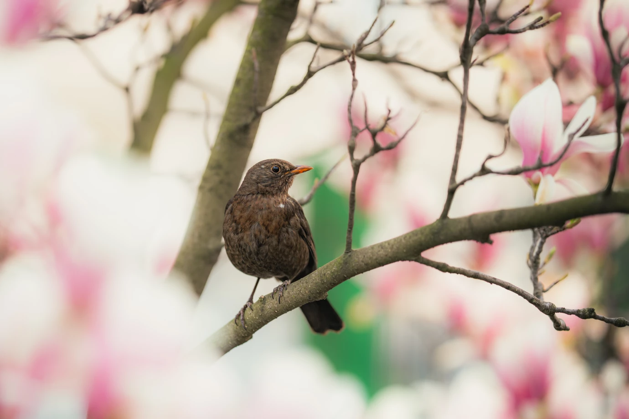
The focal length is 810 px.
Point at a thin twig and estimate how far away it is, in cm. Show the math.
Pixel: (373, 147)
Opposite edges: (350, 251), (367, 33)
Apparent size = sqrt((367 - 350)**2 + (251 - 33)**2) = 219 px
True size ~ 22.2 cm
Depth = focal length * true size / apparent size = 810 * 22.2 / 219 = 82.1 cm
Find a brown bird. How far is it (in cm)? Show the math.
Pixel: (274, 237)
Opposite edges: (249, 169), (317, 332)
Apparent size = sqrt((317 - 249)**2 + (332 - 169)**2) = 177 px
True size ~ 24.9 cm
Depth = focal length * true size / apparent size = 810 * 24.9 / 177 = 113.9 cm
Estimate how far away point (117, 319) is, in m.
0.677
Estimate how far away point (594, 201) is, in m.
0.695
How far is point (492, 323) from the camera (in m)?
1.232
